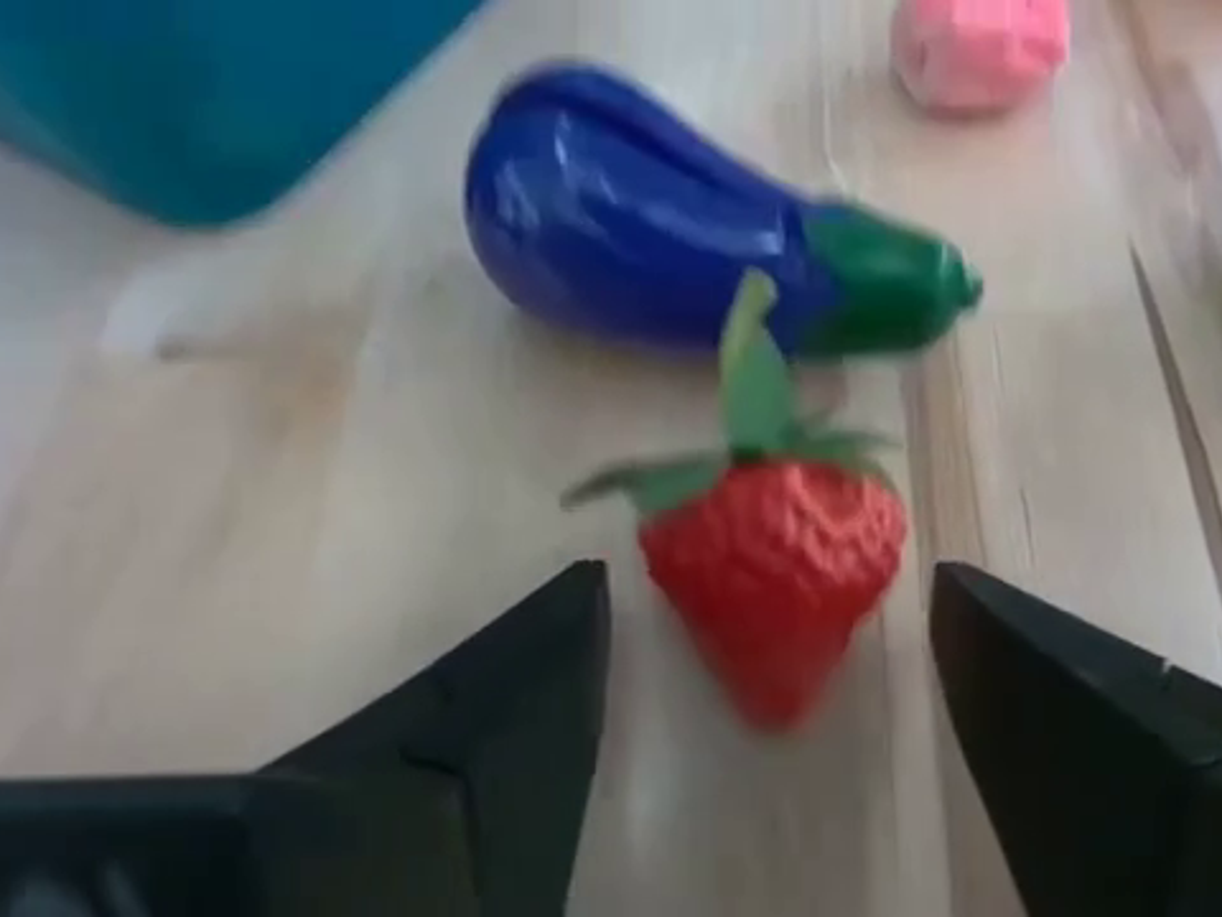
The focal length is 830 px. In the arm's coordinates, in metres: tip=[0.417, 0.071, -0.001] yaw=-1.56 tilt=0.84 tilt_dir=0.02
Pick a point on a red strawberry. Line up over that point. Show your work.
Red strawberry: at (772, 566)
Going straight down, the gripper lands at: (793, 596)
Gap right in the image ≈ -0.003 m
Gap up in the image ≈ 0.000 m
Image right, in the arm's axes = (cos(yaw), sin(yaw)) = (cos(-1.56), sin(-1.56)) = (0.011, -1.000)
Image up, in the arm's axes = (-sin(yaw), cos(yaw)) = (1.000, 0.011)
Move = gap right × image right + gap up × image up = -0.003 × (0.011, -1.000) + 0.000 × (1.000, 0.011) = (0.000, 0.003) m
Target = tip + move = (0.417, 0.071) + (0.000, 0.003) = (0.417, 0.074) m
Distance to move = √(0.000² + 0.003²) = 0.003 m
Lined up before moving (within 0.02 m)? 0.003 < 0.02, so yes
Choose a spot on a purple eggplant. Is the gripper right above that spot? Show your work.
Purple eggplant: at (642, 235)
Going straight down, the gripper lands at: (793, 596)
Gap right in the image ≈ -0.020 m
Gap up in the image ≈ 0.044 m
Image right, in the arm's axes = (cos(yaw), sin(yaw)) = (cos(-1.56), sin(-1.56)) = (0.011, -1.000)
Image up, in the arm's axes = (-sin(yaw), cos(yaw)) = (1.000, 0.011)
Move = gap right × image right + gap up × image up = -0.020 × (0.011, -1.000) + 0.044 × (1.000, 0.011) = (0.044, 0.020) m
Target = tip + move = (0.417, 0.071) + (0.044, 0.020) = (0.461, 0.091) m
Distance to move = √(0.044² + 0.020²) = 0.048 m
Lined up (within 0.02 m)? 0.048 ≥ 0.02, so no
